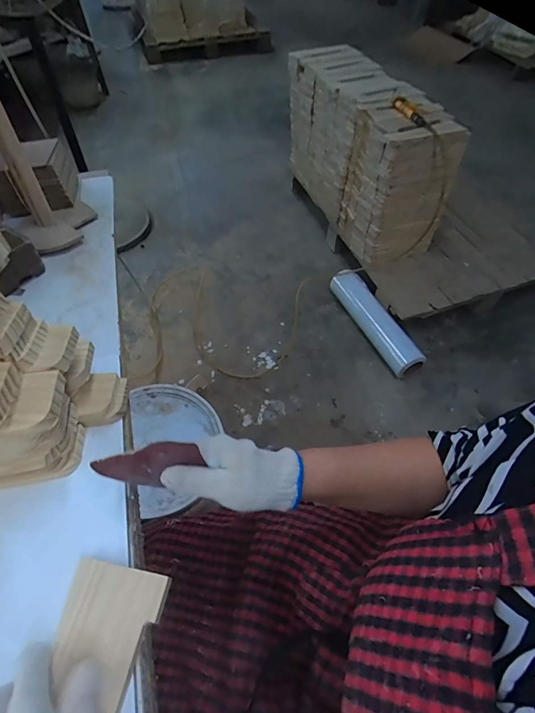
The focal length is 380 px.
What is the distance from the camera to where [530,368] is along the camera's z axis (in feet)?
4.304

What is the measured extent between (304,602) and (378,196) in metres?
1.172

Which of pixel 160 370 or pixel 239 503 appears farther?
pixel 160 370

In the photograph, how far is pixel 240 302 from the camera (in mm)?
1466

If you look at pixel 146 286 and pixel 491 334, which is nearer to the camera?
pixel 491 334

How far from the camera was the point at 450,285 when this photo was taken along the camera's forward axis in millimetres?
1378

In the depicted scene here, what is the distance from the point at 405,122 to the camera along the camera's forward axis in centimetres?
111.4

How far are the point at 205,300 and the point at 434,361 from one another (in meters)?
0.843

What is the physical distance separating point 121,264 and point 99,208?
0.712 meters

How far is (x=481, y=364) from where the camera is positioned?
130.6 centimetres

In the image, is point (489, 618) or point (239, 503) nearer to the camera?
point (489, 618)

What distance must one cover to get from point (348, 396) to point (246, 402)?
32.6cm

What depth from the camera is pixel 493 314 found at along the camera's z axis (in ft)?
4.494

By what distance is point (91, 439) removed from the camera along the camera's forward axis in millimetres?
414

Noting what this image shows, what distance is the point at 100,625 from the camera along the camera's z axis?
30.8cm

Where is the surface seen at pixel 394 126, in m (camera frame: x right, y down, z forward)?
(0.369, -0.669, 1.114)

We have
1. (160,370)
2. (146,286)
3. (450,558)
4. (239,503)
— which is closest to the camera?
(450,558)

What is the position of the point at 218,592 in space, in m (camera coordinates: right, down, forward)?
(-0.060, 0.290, 0.471)

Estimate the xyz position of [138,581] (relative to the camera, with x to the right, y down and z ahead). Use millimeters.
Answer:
(-109, 191, 325)

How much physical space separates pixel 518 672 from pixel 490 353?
1324 mm

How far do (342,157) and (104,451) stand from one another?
1334 millimetres

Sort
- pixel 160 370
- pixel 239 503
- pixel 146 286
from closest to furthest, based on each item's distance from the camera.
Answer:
pixel 239 503 < pixel 160 370 < pixel 146 286

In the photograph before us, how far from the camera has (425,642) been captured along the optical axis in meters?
0.219
